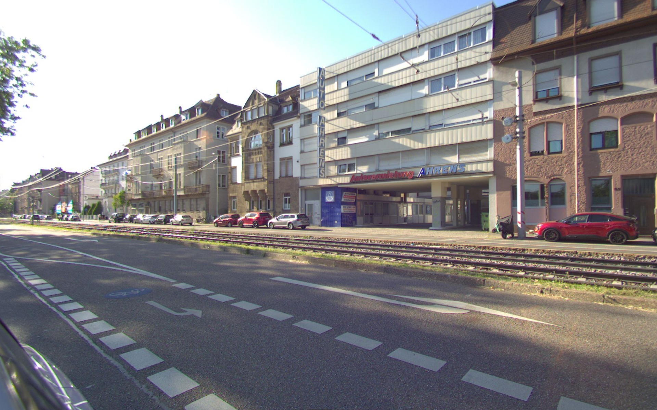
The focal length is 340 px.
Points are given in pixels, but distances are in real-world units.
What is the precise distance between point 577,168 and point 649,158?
322 centimetres

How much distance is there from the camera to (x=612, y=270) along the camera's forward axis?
8550 mm

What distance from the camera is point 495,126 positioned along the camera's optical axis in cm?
2400

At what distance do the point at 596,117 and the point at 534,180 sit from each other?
15.7ft

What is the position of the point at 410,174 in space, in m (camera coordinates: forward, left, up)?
(28.10, -7.19, 2.35)

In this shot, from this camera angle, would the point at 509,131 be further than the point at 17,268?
Yes

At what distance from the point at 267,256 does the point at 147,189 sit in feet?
208

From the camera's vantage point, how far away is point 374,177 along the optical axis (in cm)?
3034

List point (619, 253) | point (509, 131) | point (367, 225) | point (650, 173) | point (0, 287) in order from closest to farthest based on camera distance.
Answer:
point (0, 287), point (619, 253), point (650, 173), point (509, 131), point (367, 225)

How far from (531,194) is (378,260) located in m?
24.8

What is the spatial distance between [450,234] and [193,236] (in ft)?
59.6

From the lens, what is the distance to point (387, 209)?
39957mm

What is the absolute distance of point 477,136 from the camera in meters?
24.7

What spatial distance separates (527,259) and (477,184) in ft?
71.2

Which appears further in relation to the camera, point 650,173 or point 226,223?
point 226,223

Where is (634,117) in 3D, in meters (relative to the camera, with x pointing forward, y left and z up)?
(19.31, -17.59, 4.78)

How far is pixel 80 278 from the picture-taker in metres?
7.43

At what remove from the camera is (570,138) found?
21.1 m

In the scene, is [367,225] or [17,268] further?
[367,225]

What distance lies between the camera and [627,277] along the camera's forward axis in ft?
25.3

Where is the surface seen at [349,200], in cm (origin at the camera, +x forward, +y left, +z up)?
(3433, -268, 33)

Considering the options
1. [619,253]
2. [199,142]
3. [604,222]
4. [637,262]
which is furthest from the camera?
[199,142]

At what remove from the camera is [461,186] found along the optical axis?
106 feet
